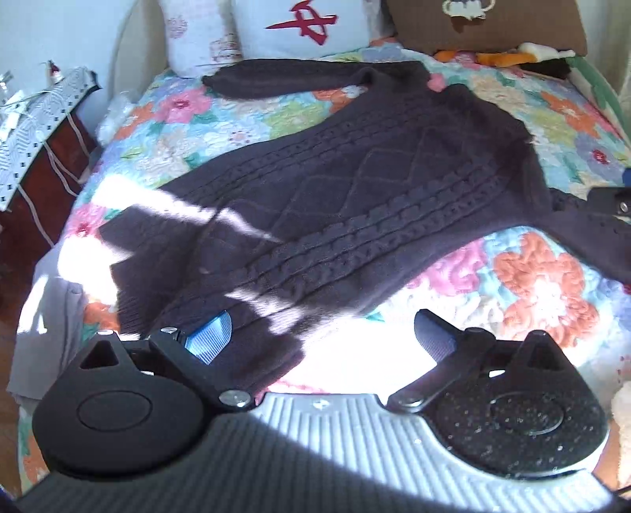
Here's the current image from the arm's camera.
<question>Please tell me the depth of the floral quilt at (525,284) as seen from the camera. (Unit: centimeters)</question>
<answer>29.9 centimeters or so.</answer>
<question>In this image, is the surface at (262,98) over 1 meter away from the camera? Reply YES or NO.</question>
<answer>NO.</answer>
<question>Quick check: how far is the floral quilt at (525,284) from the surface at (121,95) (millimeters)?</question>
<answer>Looks like 1106 millimeters.</answer>
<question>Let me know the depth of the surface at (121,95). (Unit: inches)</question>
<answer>Roughly 27.4 inches.</answer>
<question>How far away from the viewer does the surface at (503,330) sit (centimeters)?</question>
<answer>Roughly 27.5 centimeters from the viewpoint.</answer>
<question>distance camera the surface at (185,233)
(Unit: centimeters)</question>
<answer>Approximately 37.9 centimeters.</answer>
